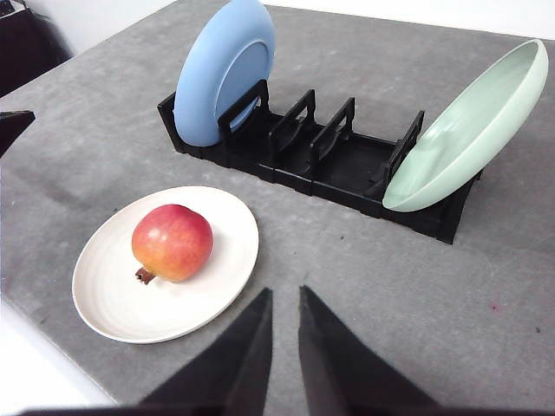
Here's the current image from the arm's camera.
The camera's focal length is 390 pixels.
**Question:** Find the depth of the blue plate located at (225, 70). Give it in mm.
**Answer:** 444

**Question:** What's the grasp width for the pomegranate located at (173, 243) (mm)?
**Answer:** 80

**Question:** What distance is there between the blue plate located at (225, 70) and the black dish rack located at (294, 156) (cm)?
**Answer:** 14.2

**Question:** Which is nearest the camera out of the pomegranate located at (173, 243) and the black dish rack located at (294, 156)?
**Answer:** pomegranate

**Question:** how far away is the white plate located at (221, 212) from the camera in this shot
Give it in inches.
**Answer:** 18.6

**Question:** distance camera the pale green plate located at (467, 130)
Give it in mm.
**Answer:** 430

